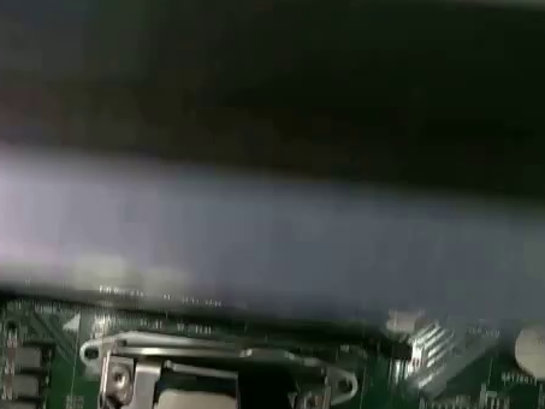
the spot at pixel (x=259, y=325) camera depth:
0.173 m
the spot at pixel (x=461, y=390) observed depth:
0.180 m
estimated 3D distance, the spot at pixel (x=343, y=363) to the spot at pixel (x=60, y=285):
0.108 m
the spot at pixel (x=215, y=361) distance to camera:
0.173 m
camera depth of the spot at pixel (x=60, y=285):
0.170 m
